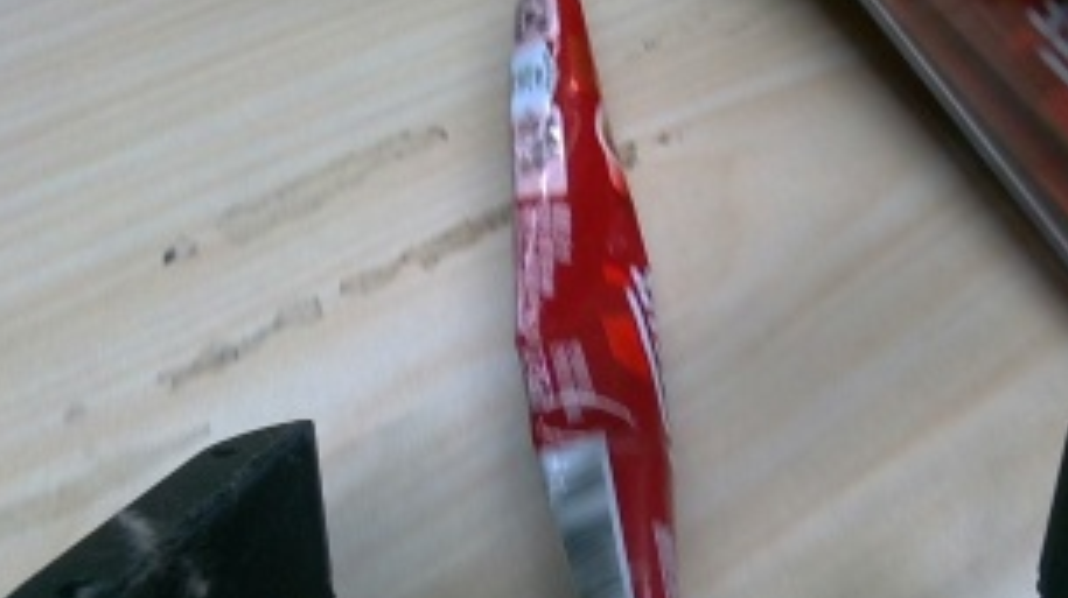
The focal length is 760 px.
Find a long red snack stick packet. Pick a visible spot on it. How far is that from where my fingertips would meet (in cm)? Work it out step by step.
Where the fingertips would meet: at (681, 449), depth ≈ 11.4 cm
Long red snack stick packet: at (586, 337), depth ≈ 11.0 cm
Forward = object depth - fingertip depth = 11.0 - 11.4 = -0.4 cm
Right of the fingertips ≈ -1.4 cm
Down from the fingertips ≈ -1.6 cm
Distance = √(forward² + right² + down²) = √((-0.4)² + (-1.4)² + (-1.6)²) = 2.2 cm
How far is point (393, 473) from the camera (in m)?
0.12
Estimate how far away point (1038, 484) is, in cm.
12.0
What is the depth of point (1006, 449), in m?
0.12
